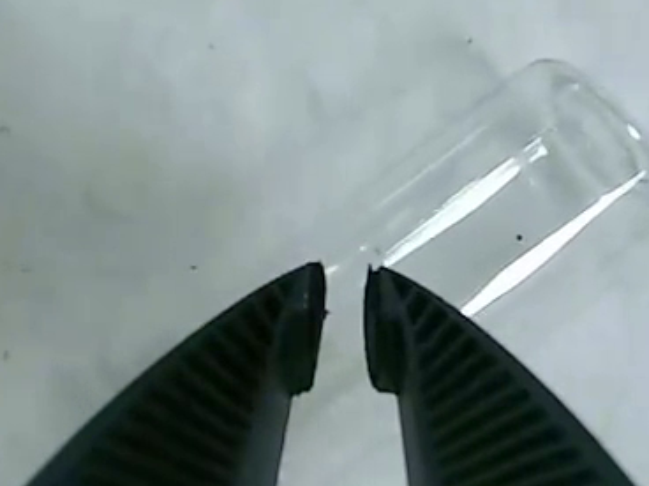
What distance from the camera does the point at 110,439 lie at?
100 mm

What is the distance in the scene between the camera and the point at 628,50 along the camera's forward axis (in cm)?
19.9

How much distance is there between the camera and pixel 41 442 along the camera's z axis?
19.2cm

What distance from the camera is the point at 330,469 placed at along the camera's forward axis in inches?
7.68

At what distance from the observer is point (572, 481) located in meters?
0.092

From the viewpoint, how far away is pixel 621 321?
202 millimetres

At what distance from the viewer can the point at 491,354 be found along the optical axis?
0.372 ft

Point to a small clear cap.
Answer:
(515, 201)
